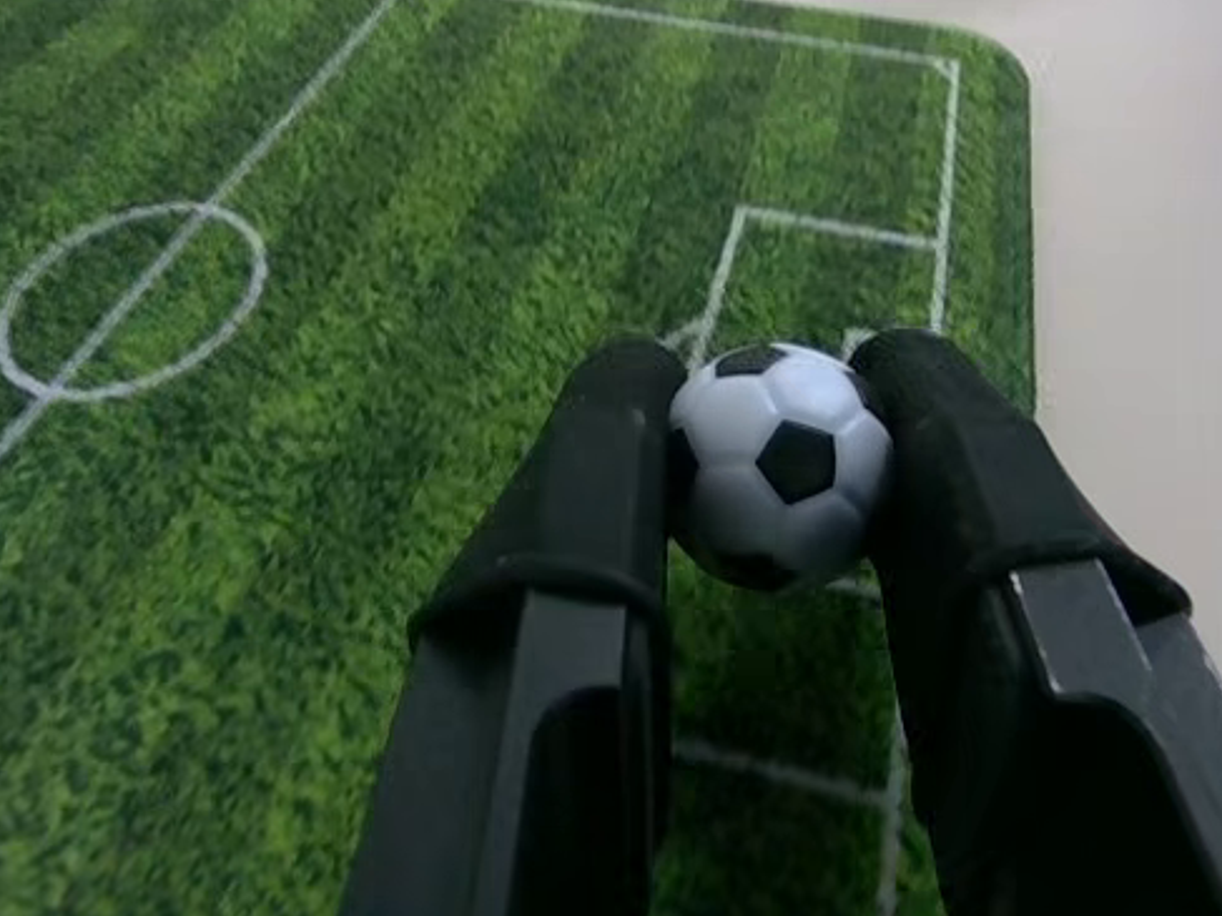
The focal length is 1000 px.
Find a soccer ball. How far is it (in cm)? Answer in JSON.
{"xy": [779, 458], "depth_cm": 8.2}
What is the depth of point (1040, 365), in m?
0.124
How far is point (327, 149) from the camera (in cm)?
14.9
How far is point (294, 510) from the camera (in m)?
0.107
